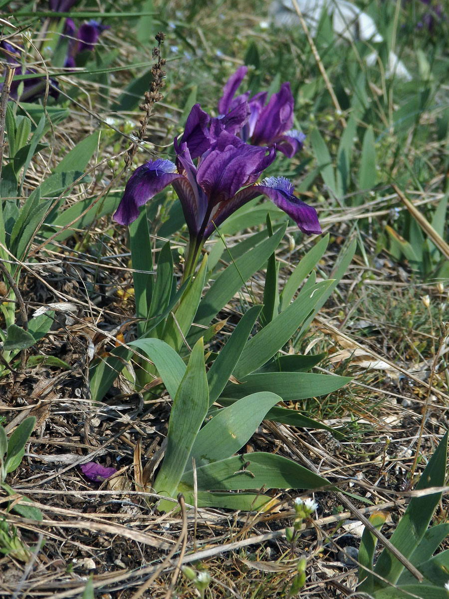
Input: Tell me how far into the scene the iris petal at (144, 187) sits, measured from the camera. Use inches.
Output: Maybe 9.8 in.
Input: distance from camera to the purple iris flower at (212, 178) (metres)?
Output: Roughly 0.254 m.
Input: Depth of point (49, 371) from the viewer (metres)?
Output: Point (49, 371) sits about 0.280 m away.
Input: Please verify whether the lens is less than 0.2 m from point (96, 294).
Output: Nope.
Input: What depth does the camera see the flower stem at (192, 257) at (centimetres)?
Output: That's 27.4 cm.
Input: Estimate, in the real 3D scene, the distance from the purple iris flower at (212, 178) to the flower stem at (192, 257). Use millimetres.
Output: It's about 32 mm.
